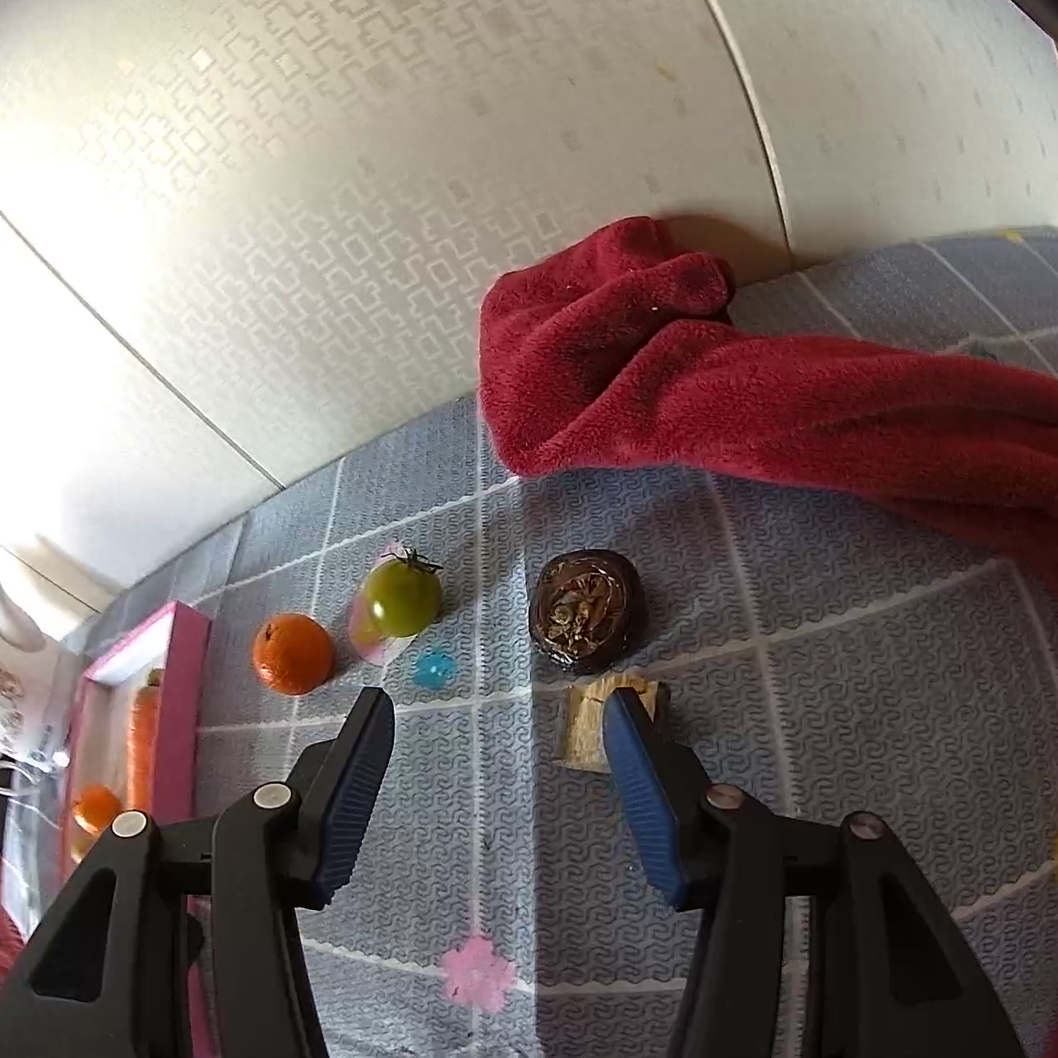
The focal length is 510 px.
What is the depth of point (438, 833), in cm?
16.5
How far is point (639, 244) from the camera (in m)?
0.192
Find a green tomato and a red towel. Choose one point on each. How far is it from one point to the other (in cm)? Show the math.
Green tomato: at (400, 592), depth ≈ 20.1 cm
Red towel: at (615, 358), depth ≈ 18.3 cm
Difference across the image ≈ 12.5 cm
Depth difference = 20.1 - 18.3 = 1.8 cm
Distance = √(difference across the image² + depth difference²) = √(12.5² + 1.8²) = 12.6 cm
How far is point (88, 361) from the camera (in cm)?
24.5
